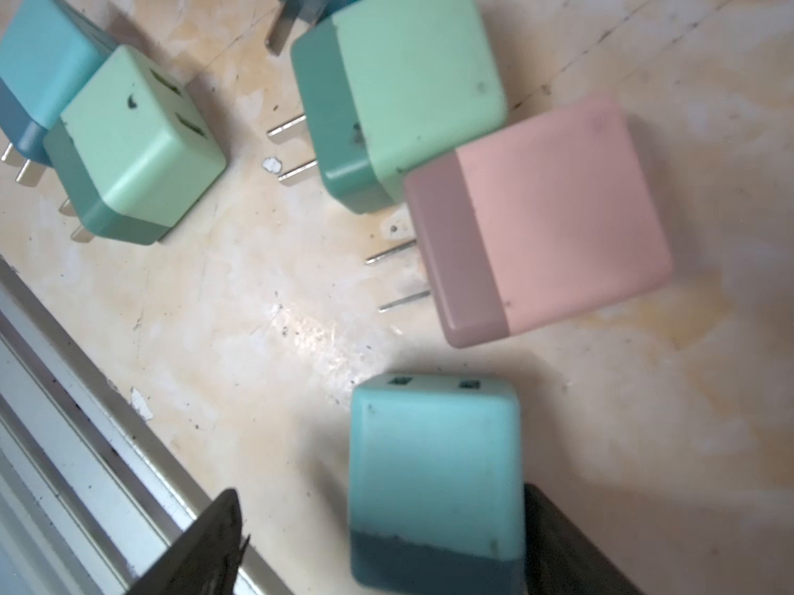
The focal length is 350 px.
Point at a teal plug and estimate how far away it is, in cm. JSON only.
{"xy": [437, 470], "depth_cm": 8.2}
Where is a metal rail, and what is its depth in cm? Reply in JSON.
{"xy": [25, 352], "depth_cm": 16.5}
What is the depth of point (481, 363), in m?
0.10
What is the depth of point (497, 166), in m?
0.08
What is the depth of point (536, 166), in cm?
7.4
